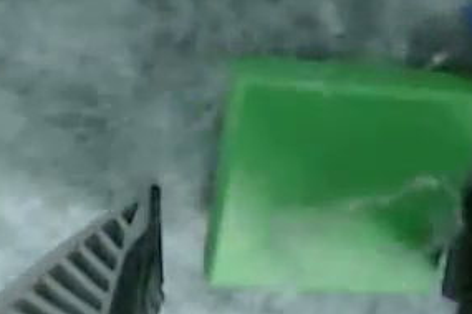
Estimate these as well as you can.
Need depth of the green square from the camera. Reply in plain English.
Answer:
About 4 in from the camera.
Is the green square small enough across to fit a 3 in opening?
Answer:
Yes.
